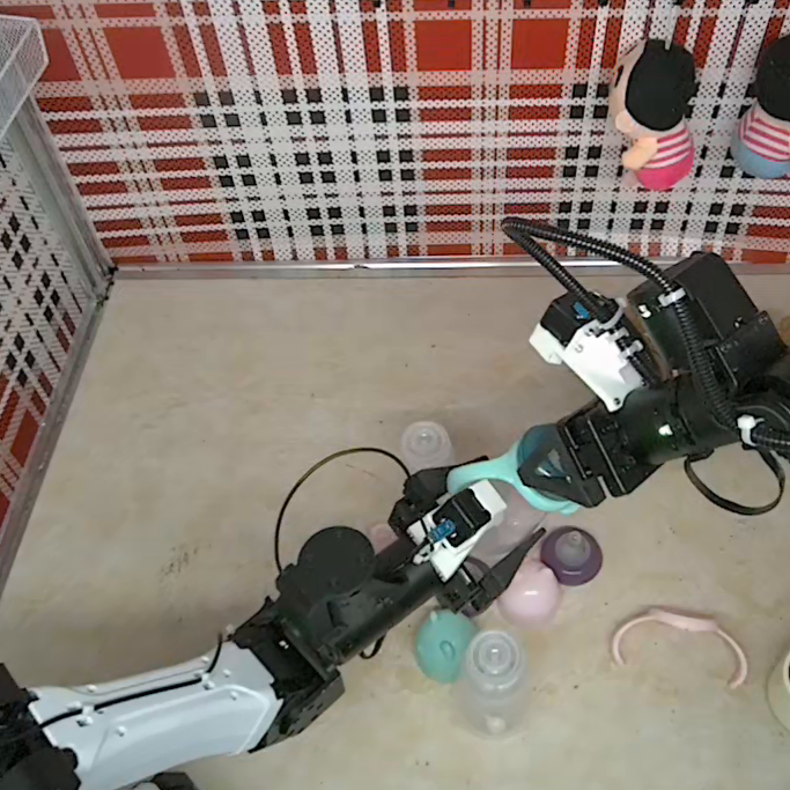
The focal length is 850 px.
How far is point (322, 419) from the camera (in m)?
1.09
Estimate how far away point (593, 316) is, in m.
0.62
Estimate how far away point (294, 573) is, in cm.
60.9
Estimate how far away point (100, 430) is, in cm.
108.2
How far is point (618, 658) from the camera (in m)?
0.86
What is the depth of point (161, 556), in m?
0.97
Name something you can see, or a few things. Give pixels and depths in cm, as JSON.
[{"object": "pink bottle handle", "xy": [680, 620], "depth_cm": 84.9}, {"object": "clear baby bottle", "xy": [494, 657], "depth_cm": 74.6}]
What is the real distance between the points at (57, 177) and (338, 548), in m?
0.77
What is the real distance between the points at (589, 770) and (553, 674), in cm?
9.4
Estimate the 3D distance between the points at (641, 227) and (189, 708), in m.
0.94
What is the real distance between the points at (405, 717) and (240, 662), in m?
0.30
